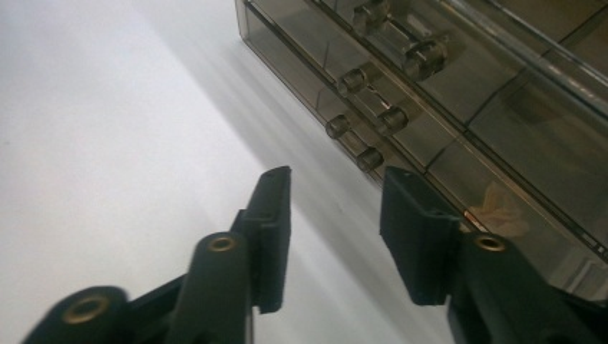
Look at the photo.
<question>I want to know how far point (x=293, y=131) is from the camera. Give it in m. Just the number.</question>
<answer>0.187</answer>
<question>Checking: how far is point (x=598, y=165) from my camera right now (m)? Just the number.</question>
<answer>0.082</answer>
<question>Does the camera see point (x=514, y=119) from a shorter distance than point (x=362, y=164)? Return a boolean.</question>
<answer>true</answer>
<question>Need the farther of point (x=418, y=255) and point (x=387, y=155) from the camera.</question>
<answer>point (x=387, y=155)</answer>
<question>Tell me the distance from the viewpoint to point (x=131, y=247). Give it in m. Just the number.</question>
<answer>0.151</answer>
